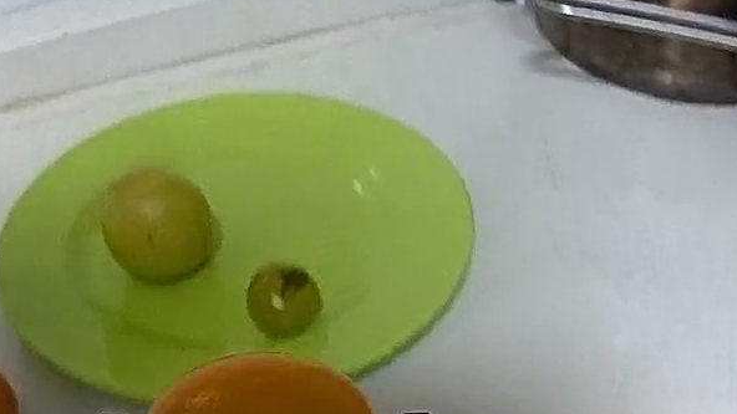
Operator: In a horizontally mirrored copy of this shot, the yellow-green round fruit near <157, 225> sits on which side of the small green tomato near <285, 300>, right or left?
Options: left | right
Robot: right
Operator: From the camera's view, which side of the small green tomato near <285, 300> faces away from the yellow-green round fruit near <157, 225>, left or right, so a sideways reach there won't hit the yellow-green round fruit near <157, 225>?
Options: right | left
Robot: right
